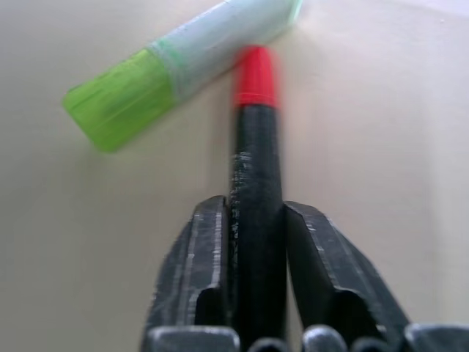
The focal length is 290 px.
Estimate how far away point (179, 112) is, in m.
0.119
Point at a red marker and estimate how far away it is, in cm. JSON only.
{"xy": [258, 236], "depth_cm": 8.4}
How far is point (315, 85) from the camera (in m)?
0.130
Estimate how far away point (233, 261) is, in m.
0.082
